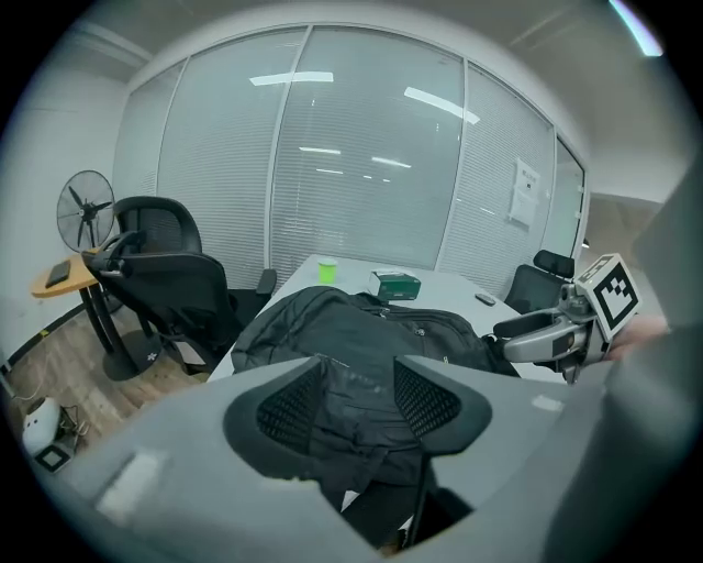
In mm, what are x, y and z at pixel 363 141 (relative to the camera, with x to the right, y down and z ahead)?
(53, -752, 751)

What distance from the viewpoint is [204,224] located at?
0.854 meters

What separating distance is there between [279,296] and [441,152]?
1130 millimetres

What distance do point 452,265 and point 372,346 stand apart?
39.96 inches

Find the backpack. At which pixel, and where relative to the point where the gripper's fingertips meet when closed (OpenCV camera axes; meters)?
(363, 331), offset (0.010, 0.043, 0.184)

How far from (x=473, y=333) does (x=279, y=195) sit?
3.425ft

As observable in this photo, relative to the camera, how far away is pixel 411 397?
0.235 ft

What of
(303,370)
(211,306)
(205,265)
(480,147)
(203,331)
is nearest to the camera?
(303,370)

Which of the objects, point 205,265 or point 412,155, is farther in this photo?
point 412,155

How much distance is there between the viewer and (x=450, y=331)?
0.297 m

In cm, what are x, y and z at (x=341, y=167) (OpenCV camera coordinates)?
(-6.7, -60.6, 80.3)

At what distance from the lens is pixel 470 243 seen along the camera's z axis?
97.8 cm

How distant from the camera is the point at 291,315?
0.275 meters

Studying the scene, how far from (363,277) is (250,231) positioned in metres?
0.745

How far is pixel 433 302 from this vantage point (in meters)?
0.567

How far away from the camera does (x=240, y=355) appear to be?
0.161 m

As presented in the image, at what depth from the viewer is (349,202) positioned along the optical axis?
2.868 ft

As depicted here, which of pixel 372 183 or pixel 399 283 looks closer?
pixel 399 283
